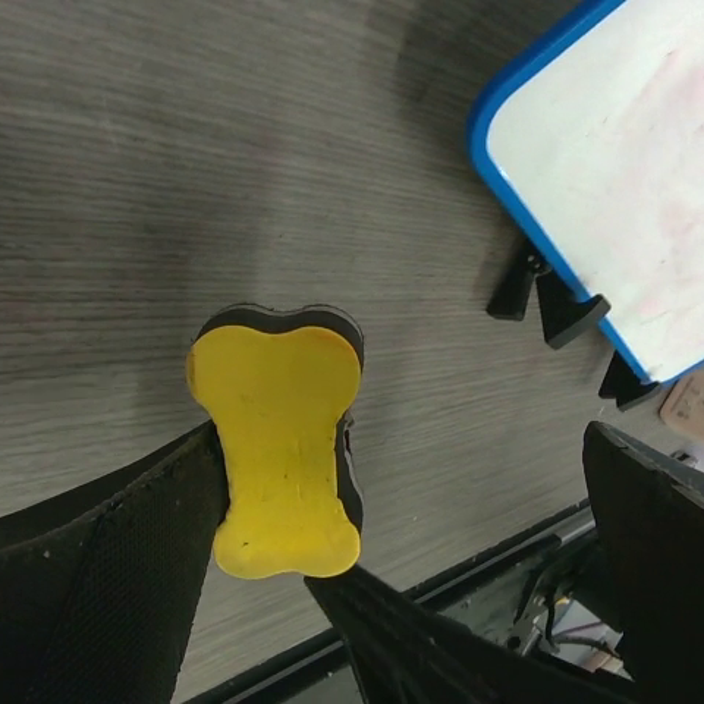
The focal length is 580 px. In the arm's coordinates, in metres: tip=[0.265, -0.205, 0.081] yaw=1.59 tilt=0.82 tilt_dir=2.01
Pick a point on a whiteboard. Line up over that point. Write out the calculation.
Whiteboard: pixel (691, 153)
Spot straight below the gripper: (273, 331)
Error right in the picture ≈ 0.129 m
Error up in the picture ≈ 0.049 m
Picture right, in the arm's axes = (cos(yaw), sin(yaw)) = (cos(1.59), sin(1.59)) = (-0.019, 1.000)
Picture up, in the arm's axes = (-sin(yaw), cos(yaw)) = (-1.000, -0.019)
Move = error right × picture right + error up × picture up = 0.129 × (-0.019, 1.000) + 0.049 × (-1.000, -0.019) = (-0.051, 0.128) m
Target = tip + move = (0.265, -0.205) + (-0.051, 0.128) = (0.214, -0.077) m
Length of the move = √((-0.051)² + 0.128²) = 0.138 m
Lined up before moving (within 0.02 m)? 0.138 ≥ 0.02, so no
